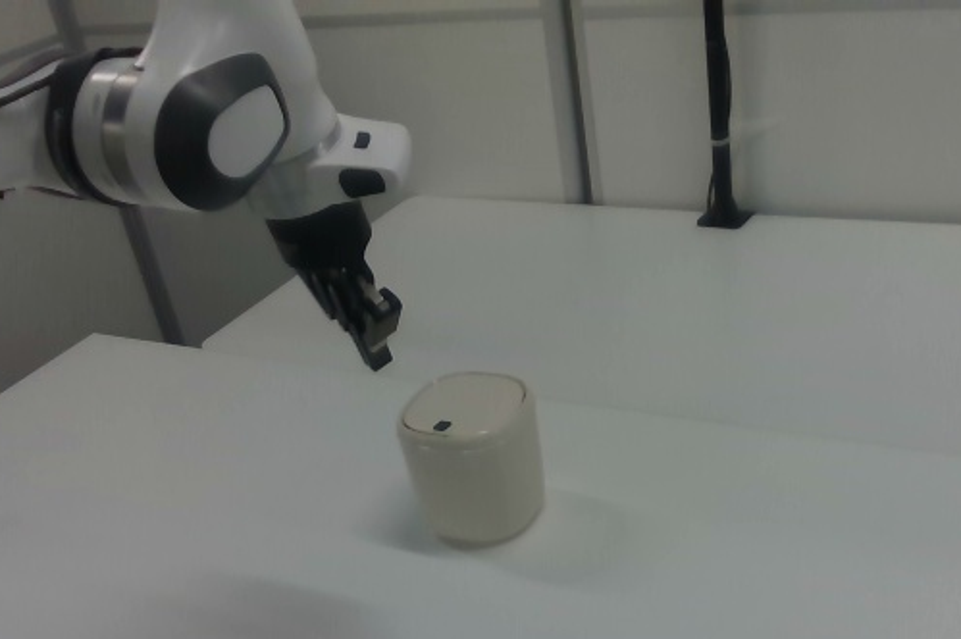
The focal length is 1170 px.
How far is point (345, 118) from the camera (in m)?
0.886
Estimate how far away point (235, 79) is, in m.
0.757
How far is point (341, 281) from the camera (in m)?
0.937
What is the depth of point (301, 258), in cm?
90.9
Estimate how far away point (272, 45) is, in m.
0.788
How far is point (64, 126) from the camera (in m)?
0.764
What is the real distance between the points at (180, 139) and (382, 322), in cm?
25.2
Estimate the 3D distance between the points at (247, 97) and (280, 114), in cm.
3.5
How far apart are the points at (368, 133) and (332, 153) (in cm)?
3.8
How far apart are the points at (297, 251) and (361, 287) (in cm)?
5.8
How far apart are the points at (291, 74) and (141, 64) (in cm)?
10.2
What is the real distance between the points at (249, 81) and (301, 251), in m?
0.165
